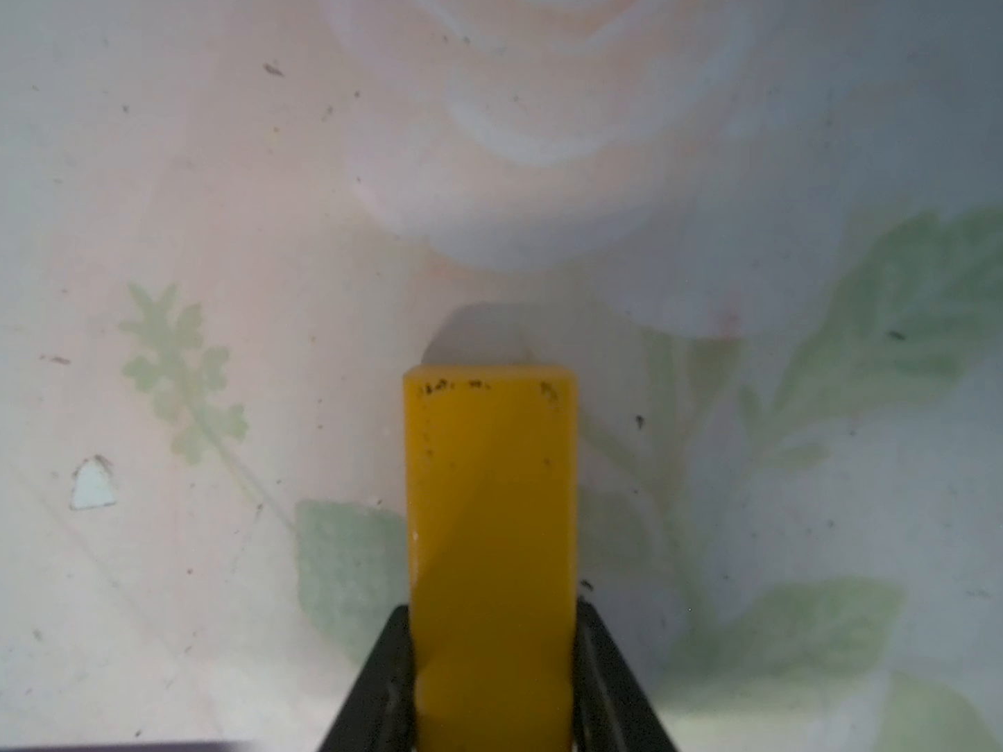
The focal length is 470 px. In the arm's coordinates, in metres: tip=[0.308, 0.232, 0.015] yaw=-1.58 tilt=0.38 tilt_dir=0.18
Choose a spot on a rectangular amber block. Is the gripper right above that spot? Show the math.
Rectangular amber block: pixel (490, 501)
Where the gripper would land: (498, 618)
Gap right in the image ≈ -0.001 m
Gap up in the image ≈ 0.029 m
Image right, in the arm's axes = (cos(yaw), sin(yaw)) = (cos(-1.58), sin(-1.58)) = (-0.009, -1.000)
Image up, in the arm's axes = (-sin(yaw), cos(yaw)) = (1.000, -0.009)
Move = gap right × image right + gap up × image up = -0.001 × (-0.009, -1.000) + 0.029 × (1.000, -0.009) = (0.029, 0.001) m
Target = tip + move = (0.308, 0.232) + (0.029, 0.001) = (0.337, 0.233) m
Length of the move = √(0.029² + 0.001²) = 0.029 m
Lined up (within 0.02 m)? 0.029 ≥ 0.02, so no
